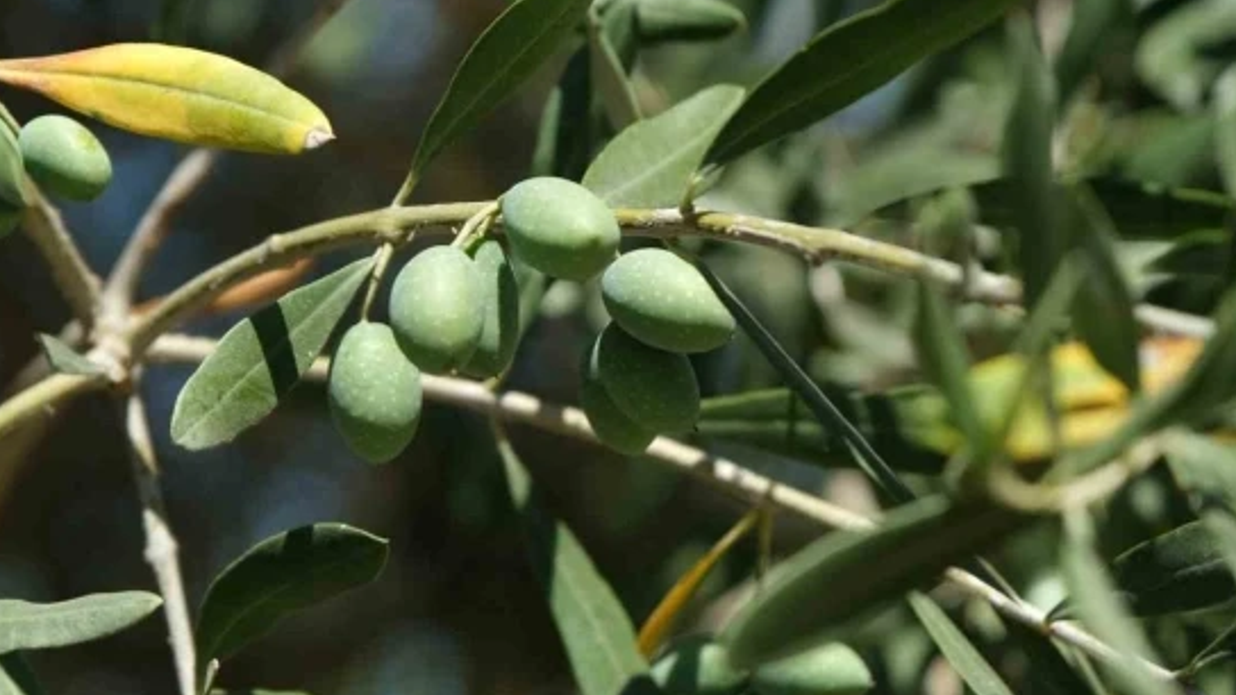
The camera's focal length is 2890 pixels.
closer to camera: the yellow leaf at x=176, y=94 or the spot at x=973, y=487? spot at x=973, y=487
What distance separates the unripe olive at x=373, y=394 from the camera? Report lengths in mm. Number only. 400
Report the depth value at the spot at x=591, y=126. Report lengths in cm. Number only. 51.8
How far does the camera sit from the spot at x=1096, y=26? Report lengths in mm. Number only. 595
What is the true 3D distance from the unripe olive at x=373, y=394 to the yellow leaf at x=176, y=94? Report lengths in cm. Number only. 5.4
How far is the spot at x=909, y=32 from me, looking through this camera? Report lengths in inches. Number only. 15.6
